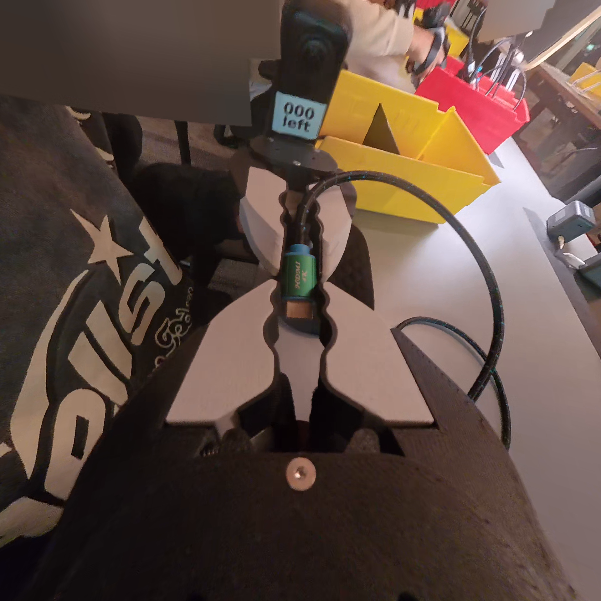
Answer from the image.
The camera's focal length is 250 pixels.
Prompt: Depth to pixel <355, 386>, please.
Response: About 7.2 cm

Prompt: I'd like to know which is nearer the camera: pixel <323, 562> or pixel <130, 335>.
Response: Pixel <323, 562>

Prompt: distance from pixel <323, 562> to pixel <402, 400>?
Response: About 4.0 cm

